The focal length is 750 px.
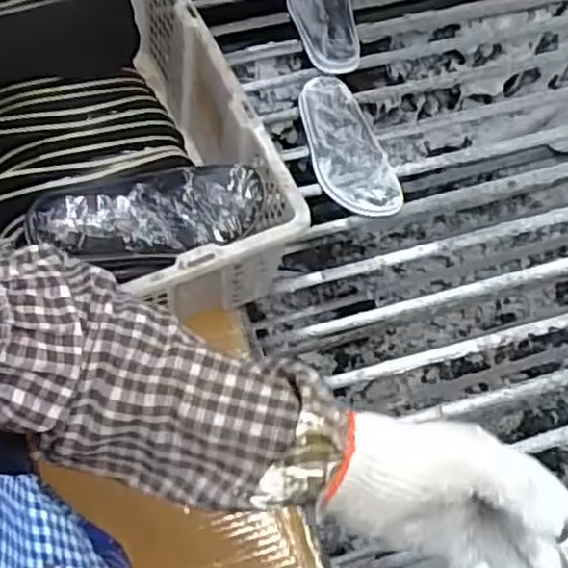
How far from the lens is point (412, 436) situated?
456 mm

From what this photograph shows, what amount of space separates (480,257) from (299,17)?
23.20 inches

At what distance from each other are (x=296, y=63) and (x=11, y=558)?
0.93 metres

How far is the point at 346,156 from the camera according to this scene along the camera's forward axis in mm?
991

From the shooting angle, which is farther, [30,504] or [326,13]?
[326,13]

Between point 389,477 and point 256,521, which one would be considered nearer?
point 389,477

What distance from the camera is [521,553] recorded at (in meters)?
0.50

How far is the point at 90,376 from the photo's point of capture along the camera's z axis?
0.47 metres

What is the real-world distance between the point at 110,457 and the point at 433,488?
0.21 metres

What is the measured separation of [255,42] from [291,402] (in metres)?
0.81

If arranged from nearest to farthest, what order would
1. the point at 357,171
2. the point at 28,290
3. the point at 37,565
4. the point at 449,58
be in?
the point at 37,565, the point at 28,290, the point at 357,171, the point at 449,58

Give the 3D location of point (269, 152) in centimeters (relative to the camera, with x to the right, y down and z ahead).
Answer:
(-1.5, -13.2, 74.6)

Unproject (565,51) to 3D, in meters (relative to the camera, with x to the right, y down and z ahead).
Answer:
(0.461, -0.382, 1.245)

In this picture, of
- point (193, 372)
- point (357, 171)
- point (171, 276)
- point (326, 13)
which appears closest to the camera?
point (193, 372)

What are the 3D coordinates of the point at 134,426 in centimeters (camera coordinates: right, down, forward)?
(-9.5, 9.1, 47.5)

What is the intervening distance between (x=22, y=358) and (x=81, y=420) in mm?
80

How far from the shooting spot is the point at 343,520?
0.46 meters

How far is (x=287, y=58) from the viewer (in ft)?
3.76

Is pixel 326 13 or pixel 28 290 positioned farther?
pixel 326 13

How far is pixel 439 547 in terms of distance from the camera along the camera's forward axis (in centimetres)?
50.0

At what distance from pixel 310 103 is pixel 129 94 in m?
0.27

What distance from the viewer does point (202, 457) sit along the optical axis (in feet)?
1.56

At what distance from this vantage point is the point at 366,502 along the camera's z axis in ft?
1.48
